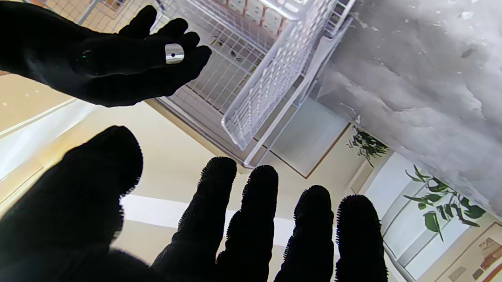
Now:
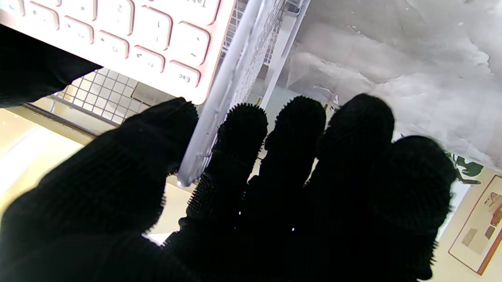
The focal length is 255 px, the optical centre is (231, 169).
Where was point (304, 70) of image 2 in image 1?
[333, 87]
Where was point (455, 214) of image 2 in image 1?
[448, 249]
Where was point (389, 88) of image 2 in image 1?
[404, 117]
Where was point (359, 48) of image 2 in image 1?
[381, 77]
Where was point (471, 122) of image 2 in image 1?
[471, 161]
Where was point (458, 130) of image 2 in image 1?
[460, 168]
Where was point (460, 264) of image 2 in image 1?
out of view
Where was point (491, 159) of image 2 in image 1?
[489, 203]
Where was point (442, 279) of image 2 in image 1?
out of view
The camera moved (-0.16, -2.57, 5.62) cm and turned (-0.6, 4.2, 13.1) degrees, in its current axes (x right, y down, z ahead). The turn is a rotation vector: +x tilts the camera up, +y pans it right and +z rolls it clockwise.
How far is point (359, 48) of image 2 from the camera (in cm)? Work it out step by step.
In image 1: (381, 77)
Lens distortion: small
Corrected for the turn = (381, 77) rotated by (0.6, -4.2, -13.1) degrees = (334, 49)
Parallax in x = 334 - 359 = -25 px
Pixels from centre = 334 - 231 = 103 px
Depth = (focal length × move right - pixels from centre × move ahead) / parallax = (255 × (-0.16) - 103 × 5.62) / (-25) = (-40.8 - 578.86) / (-25) = -619.66 / (-25) = 24.8 cm
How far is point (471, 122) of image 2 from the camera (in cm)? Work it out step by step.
In image 1: (471, 161)
Lens distortion: small
Corrected for the turn = (471, 161) rotated by (0.6, -4.2, -13.1) degrees = (431, 110)
Parallax in x = 431 - 471 = -40 px
Pixels from centre = 431 - 231 = 200 px
Depth = (focal length × move right - pixels from centre × move ahead) / parallax = (255 × (-0.16) - 200 × 5.62) / (-40) = (-40.8 - 1124) / (-40) = -1164.8 / (-40) = 29.1 cm
